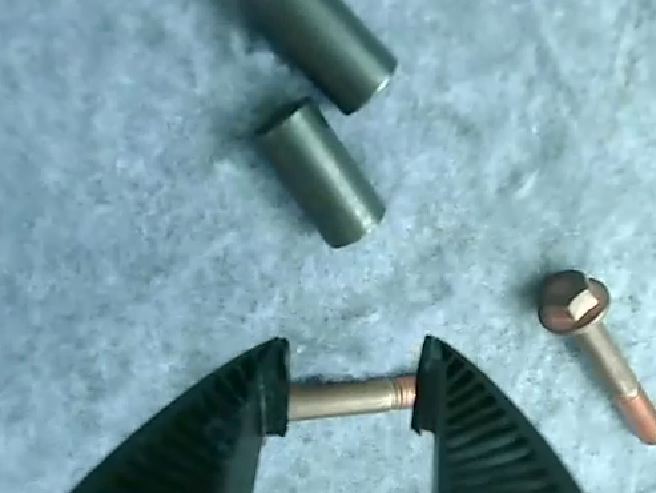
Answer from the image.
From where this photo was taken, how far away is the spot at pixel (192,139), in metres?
0.147 metres
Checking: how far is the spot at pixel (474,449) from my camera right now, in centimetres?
9.4 centimetres
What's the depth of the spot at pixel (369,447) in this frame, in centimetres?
18.6 centimetres
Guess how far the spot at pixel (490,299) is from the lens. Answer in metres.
0.179 metres
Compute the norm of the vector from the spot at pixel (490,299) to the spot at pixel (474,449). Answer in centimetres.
9.0 centimetres
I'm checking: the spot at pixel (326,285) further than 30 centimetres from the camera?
no
